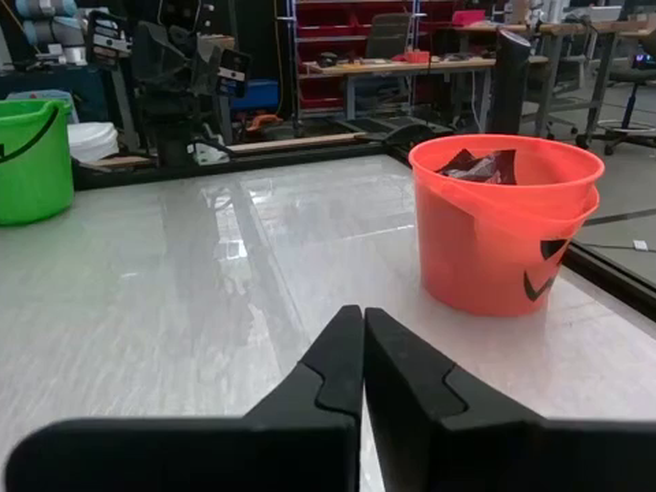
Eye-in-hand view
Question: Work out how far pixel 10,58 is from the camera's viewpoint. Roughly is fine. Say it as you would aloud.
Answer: eleven feet

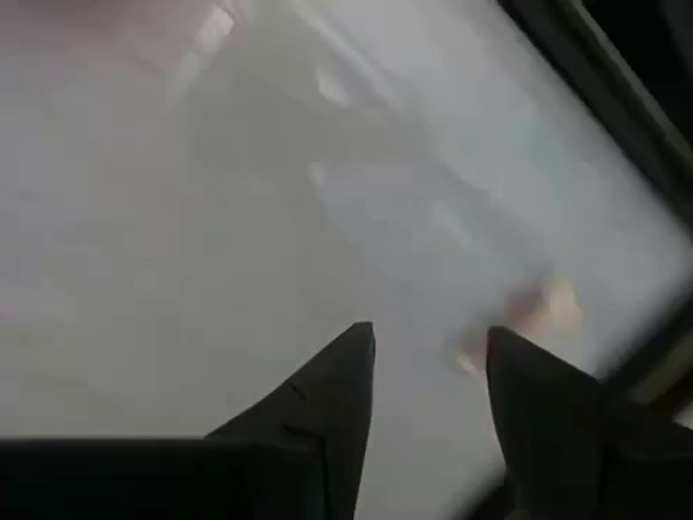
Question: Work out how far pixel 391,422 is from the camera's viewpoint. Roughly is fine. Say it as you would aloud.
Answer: one foot

